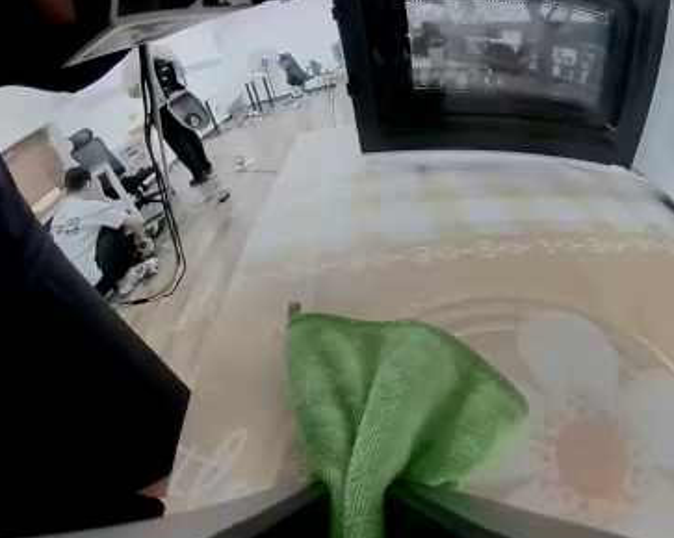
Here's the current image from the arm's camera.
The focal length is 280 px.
[request] If you stretched a string from the green cloth near [400, 405] straight to the point at [479, 345], how long would it be?
A: 135 millimeters B: 260 millimeters C: 503 millimeters D: 70 millimeters
[reply] D: 70 millimeters
[request] If you stretched a string from the point at [227, 301] straight to the point at [218, 171], how long would it be?
A: 3446 millimeters B: 5613 millimeters C: 9144 millimeters
[reply] A: 3446 millimeters
[request] If you stretched a string from the point at [548, 399] straight to the point at [557, 444], how long would it be?
A: 13 millimeters B: 42 millimeters C: 23 millimeters D: 7 millimeters
[reply] C: 23 millimeters
[request] If you stretched a string from the point at [194, 249] straight to the point at [320, 238], how long would it be?
A: 8193 millimeters B: 4051 millimeters C: 2003 millimeters D: 16573 millimeters
[reply] C: 2003 millimeters
